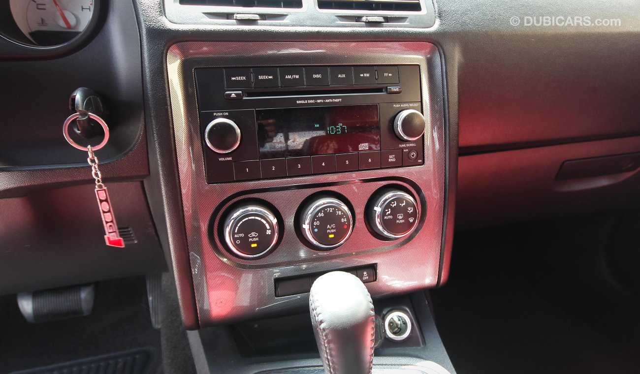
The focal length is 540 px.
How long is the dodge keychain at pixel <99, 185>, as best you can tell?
11.2 cm
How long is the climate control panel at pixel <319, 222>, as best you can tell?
17.1 cm
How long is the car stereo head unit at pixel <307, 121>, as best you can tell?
17.9 cm
